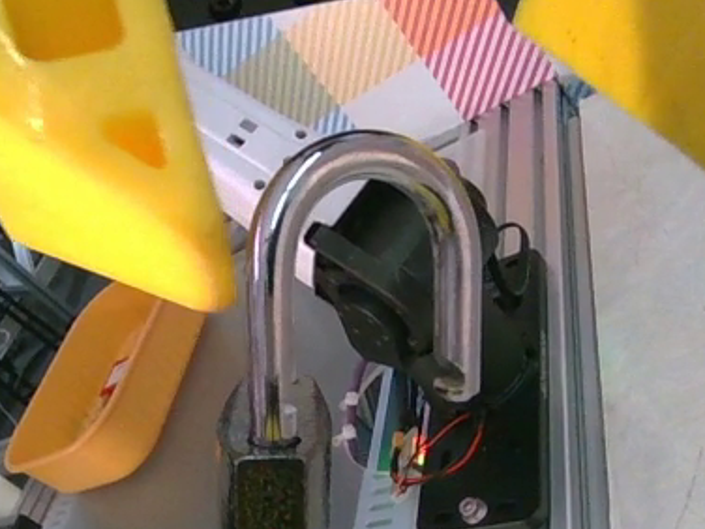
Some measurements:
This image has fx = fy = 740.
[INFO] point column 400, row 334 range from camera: 14.0 in
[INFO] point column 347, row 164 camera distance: 3.0 in
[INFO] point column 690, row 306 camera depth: 15.8 in
